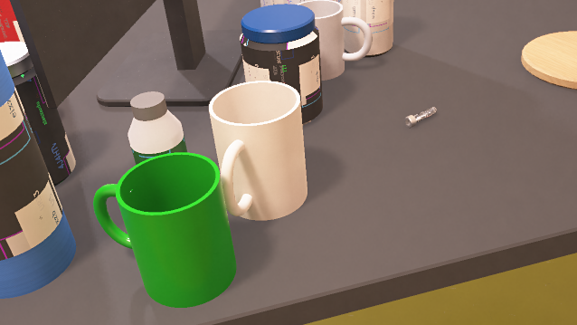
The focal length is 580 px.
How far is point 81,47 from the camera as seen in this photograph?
0.525 metres

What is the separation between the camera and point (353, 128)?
63.0cm

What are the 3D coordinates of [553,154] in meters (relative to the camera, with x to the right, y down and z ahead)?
(0.255, -0.008, 0.561)

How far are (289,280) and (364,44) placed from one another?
0.363 m

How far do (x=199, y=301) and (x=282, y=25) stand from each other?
289 mm

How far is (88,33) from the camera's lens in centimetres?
53.6

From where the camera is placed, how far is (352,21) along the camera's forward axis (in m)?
0.700

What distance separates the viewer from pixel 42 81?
472 millimetres

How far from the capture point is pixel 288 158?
0.488m

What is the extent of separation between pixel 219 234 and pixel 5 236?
0.531ft

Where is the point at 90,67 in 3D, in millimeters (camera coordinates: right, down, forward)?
(-186, -90, 541)

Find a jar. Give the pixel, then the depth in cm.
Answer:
(285,52), 58.3 cm

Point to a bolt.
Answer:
(419, 117)

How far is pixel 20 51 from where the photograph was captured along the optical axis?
528 mm

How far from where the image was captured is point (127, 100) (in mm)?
709

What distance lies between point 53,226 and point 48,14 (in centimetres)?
17.4

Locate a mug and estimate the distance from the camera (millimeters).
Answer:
(260,149), 472 millimeters
